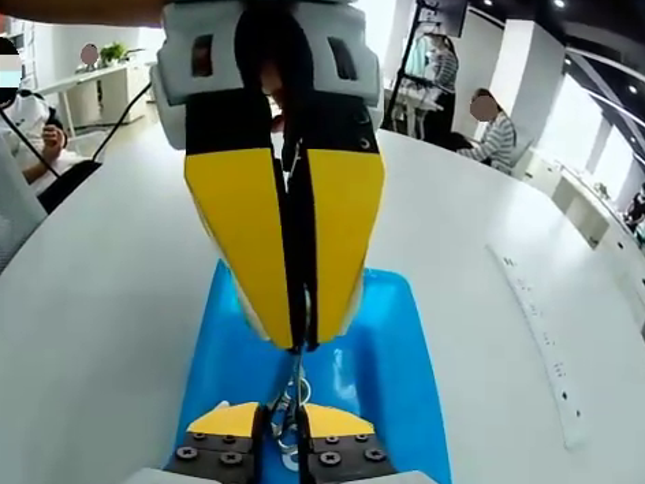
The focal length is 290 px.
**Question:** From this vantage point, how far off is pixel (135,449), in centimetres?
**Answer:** 10.4 cm

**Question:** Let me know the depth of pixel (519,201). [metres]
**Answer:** 0.600 m

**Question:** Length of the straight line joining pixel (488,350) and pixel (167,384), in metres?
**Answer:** 0.262 m

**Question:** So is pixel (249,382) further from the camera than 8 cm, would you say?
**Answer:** yep

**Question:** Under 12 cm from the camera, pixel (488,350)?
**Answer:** nope

